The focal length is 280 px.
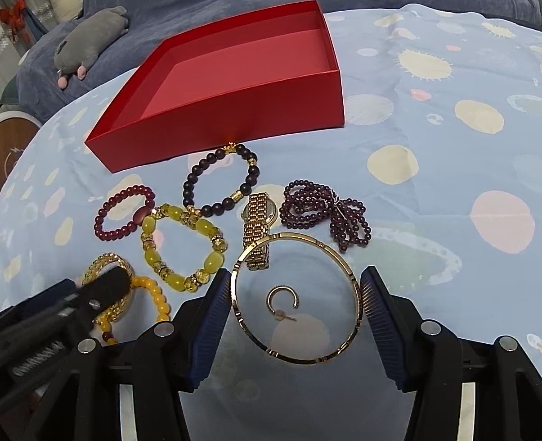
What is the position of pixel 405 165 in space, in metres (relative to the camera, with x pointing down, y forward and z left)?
(-0.037, 0.169, -0.089)

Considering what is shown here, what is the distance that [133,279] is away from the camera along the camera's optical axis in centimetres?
17.9

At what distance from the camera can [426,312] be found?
120mm

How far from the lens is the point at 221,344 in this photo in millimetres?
142

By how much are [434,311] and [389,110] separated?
0.161 m

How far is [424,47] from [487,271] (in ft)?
0.897

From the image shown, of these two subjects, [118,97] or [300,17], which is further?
[300,17]

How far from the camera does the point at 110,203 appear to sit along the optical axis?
0.232 metres

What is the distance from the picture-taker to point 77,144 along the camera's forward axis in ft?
1.137

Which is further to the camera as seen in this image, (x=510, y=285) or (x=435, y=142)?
(x=435, y=142)

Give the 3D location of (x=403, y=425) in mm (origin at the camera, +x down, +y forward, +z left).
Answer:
(98, 94, -59)

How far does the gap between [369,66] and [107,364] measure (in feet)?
1.010

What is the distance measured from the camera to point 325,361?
0.123 m

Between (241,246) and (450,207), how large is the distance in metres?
0.131

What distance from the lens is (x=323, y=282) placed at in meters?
0.145

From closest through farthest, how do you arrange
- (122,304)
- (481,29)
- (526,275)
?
(526,275) < (122,304) < (481,29)

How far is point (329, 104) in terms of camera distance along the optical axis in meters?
0.191

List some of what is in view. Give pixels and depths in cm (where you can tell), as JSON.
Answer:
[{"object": "empty red box", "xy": [233, 84]}, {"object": "gold watch", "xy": [257, 229], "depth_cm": 17.1}, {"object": "thin gold hoop", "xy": [296, 298]}]
